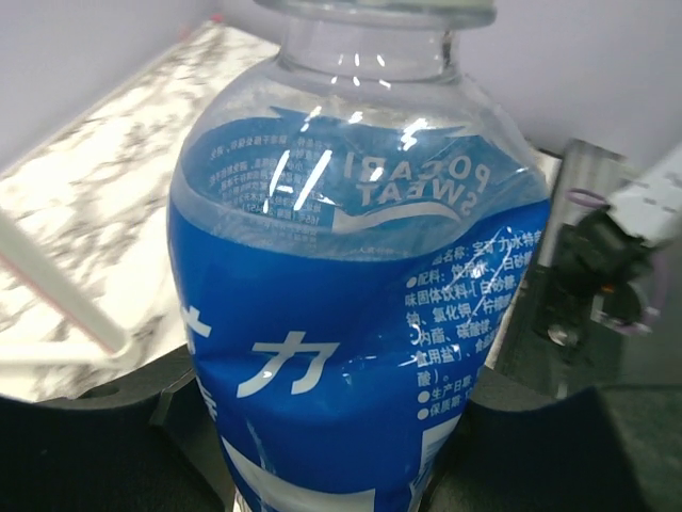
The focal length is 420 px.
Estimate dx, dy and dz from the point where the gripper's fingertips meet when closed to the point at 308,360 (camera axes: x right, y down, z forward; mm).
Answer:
(1, -4, -86)

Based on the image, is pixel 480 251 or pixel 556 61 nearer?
pixel 480 251

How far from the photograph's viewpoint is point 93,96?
2.242ft

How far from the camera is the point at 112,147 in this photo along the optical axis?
0.634 meters

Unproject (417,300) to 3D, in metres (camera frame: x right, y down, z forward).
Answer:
(0.011, 0.006, 0.065)

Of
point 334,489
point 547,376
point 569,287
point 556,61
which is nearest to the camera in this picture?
point 334,489

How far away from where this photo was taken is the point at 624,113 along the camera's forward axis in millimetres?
672

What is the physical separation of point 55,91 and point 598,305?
2.777 ft

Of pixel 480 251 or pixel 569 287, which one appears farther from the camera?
pixel 569 287

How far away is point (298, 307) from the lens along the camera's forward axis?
62 millimetres

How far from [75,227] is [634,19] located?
81.7 cm

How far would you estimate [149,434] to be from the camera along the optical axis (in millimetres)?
62

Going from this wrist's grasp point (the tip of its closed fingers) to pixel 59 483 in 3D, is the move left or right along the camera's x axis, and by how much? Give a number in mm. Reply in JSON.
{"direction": "left", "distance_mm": 26}

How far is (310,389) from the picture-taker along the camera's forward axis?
6.2 cm

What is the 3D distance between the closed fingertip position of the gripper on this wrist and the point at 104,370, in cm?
41.8

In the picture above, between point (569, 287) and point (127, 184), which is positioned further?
point (127, 184)

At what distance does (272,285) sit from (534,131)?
32.56 inches

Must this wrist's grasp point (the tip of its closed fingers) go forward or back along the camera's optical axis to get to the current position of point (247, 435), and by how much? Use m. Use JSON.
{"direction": "back", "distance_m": 0.085}

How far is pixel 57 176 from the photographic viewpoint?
59.5 cm

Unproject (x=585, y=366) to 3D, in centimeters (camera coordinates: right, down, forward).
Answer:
(30.2, 13.2, 51.8)

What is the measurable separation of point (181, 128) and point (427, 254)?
0.698 meters

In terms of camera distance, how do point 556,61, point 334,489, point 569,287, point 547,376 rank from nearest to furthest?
point 334,489 → point 547,376 → point 569,287 → point 556,61

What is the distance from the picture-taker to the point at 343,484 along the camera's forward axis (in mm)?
64

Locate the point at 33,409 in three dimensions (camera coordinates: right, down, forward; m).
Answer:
(-0.031, 0.015, 0.041)

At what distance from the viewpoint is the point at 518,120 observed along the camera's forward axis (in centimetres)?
76.0

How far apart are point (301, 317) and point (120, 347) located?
429 mm

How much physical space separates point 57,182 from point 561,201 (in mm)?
762
